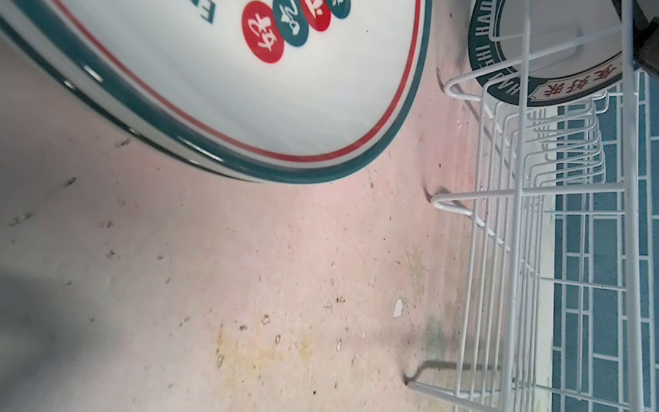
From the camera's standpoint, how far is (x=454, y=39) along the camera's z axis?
0.322 m

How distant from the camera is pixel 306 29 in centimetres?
15.4

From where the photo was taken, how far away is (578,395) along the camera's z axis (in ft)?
2.142

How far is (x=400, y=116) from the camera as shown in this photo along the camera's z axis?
0.173m

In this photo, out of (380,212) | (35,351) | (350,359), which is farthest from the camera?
(380,212)

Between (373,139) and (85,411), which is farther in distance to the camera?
(373,139)

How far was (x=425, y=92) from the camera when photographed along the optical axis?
28.1cm

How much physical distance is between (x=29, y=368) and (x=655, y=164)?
0.840 metres

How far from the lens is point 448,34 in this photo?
31.4cm

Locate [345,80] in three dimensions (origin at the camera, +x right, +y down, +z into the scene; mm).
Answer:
(6, -47, 165)

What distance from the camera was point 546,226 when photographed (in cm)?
62.2

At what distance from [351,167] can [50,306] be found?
0.092 metres

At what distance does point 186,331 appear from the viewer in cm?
13.5

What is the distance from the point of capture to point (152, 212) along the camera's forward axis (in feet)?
0.413

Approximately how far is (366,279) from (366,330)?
2.5 cm

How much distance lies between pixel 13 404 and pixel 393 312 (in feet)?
0.598

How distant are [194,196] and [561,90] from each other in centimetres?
24.3

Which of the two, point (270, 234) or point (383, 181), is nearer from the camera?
point (270, 234)

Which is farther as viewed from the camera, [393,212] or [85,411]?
[393,212]

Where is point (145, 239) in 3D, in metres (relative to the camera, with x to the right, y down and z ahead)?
(-0.055, 0.009, 0.125)

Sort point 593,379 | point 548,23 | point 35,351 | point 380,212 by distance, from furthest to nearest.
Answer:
point 593,379 > point 548,23 > point 380,212 > point 35,351

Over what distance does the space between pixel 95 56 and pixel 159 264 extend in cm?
6.6

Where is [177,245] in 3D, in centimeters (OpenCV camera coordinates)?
(-4.8, 1.2, 13.2)
